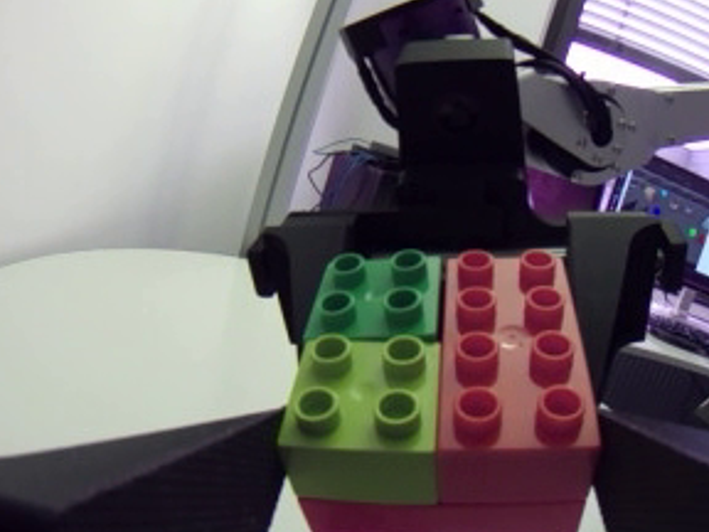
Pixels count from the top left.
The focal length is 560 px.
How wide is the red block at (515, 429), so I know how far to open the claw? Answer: About 1.2 in.
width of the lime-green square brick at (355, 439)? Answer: About 1.2 in.
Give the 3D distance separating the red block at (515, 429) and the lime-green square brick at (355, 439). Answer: About 1.2 in.
